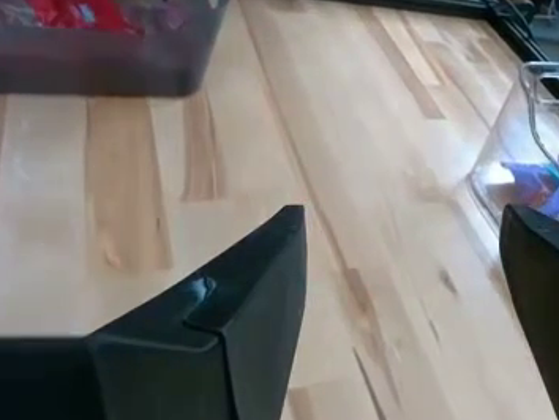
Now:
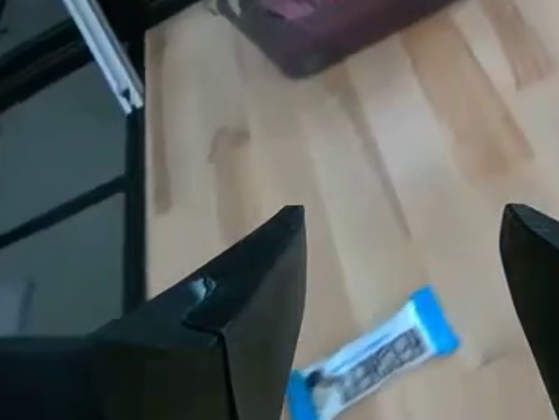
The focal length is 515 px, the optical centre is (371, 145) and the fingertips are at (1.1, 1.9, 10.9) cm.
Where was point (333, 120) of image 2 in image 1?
out of view
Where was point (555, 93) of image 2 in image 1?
[215, 217]
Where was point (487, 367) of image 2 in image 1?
out of view
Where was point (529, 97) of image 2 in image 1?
[190, 211]
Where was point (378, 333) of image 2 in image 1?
out of view
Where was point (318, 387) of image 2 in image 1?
out of view
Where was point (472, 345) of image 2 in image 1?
out of view
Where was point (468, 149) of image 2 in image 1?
[105, 238]
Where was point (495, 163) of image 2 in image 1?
[127, 261]
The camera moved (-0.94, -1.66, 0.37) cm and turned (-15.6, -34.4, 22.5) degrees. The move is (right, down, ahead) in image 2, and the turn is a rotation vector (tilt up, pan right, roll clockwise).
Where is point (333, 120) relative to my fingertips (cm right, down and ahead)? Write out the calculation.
Same point in image 1: out of view, so can't triangulate
Depth by eye: about 37.2 cm
Right of the camera = (x - centre x) * depth / focal length = (333 - 371) * 37.2 / 515 = -2.7 cm
Down from the camera = (y - centre y) * depth / focal length = (120 - 145) * 37.2 / 515 = -1.8 cm
From the fingertips = (right, down, depth) - fingertips = (-2.7, -1.8, 37.2) - (1.1, 1.9, 10.9) = (-3.8, -3.7, 26.3) cm
Is that point where the fingertips would close? no
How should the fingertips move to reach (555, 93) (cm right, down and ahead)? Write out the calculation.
Same point in image 1: (215, 217)
Lens distortion: small
With the camera's turn undone = (215, 217) rotated by (15.6, 34.4, -22.5) degrees = (539, 67)
Parallax in y = 67 - 93 = -26 px
Pixels from centre = 67 - 145 = -78 px
Depth = (focal length * move down - pixels from centre * move ahead) / parallax = (515 * (-1.66) - (-78) * 0.37) / (-26) = (-854.9 - (-28.86)) / (-26) = -826.04 / (-26) = 31.8 cm
Right of the camera = (x - centre x) * depth / focal length = (555 - 371) * 31.8 / 515 = 11.4 cm
Down from the camera = (y - centre y) * depth / focal length = (93 - 145) * 31.8 / 515 = -3.2 cm
From the fingertips = (right, down, depth) - fingertips = (11.4, -3.2, 31.8) - (1.1, 1.9, 10.9) = (10.3, -5.1, 20.9) cm
Is that point where the fingertips would close? no
